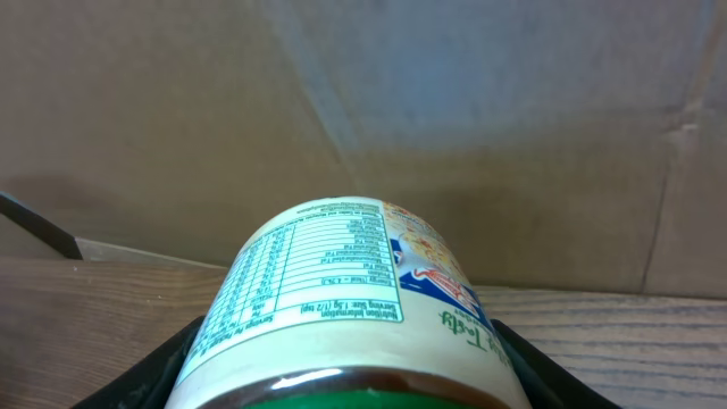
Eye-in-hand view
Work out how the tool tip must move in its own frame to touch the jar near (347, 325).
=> 0.2 cm left, 2.8 cm up and 2.6 cm back to get there.
